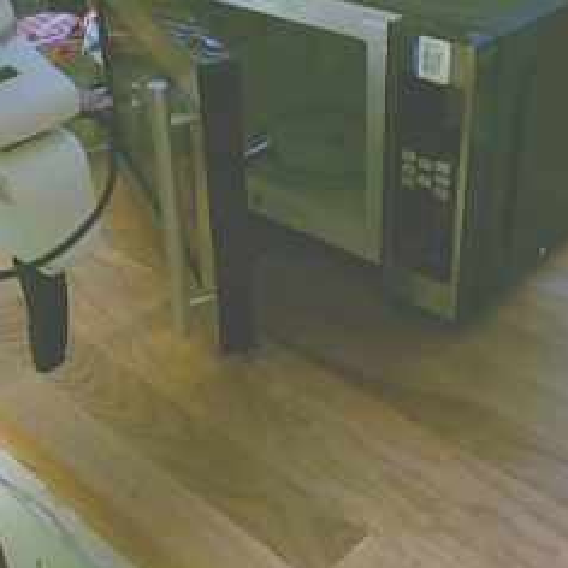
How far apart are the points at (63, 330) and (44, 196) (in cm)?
13.1
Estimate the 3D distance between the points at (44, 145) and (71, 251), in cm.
6.1
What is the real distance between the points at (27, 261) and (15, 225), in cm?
3.3
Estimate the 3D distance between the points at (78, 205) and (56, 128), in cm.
4.4
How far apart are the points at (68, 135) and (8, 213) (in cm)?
5.7
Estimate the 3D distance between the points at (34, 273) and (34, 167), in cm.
8.5
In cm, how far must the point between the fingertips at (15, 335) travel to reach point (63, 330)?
5.5
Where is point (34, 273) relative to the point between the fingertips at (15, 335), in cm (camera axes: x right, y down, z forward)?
3.9, -4.6, -8.0
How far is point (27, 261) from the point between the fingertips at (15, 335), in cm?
10.6
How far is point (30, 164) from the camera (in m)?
0.502
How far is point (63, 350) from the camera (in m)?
0.616
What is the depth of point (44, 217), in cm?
51.0
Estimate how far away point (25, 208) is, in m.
0.506
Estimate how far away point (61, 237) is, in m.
0.521
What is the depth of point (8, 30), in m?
0.527
